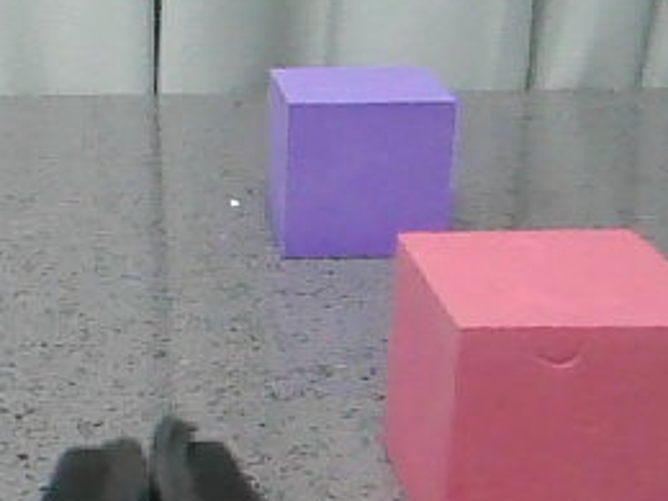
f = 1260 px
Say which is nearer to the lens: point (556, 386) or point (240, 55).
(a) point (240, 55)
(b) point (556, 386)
b
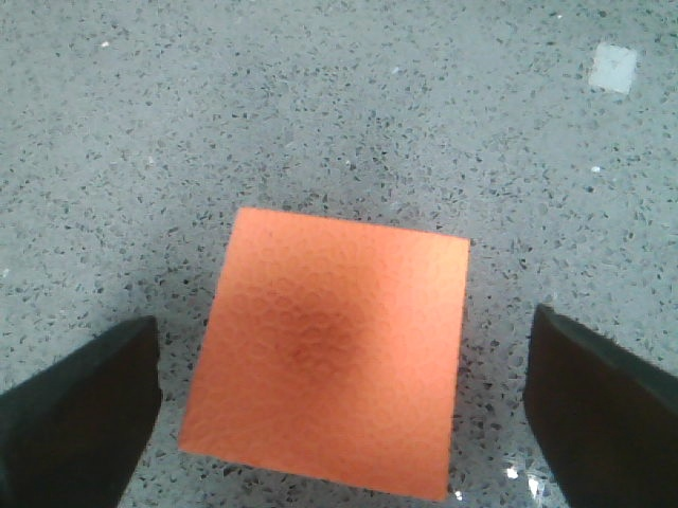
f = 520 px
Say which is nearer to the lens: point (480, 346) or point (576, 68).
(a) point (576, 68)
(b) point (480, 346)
b
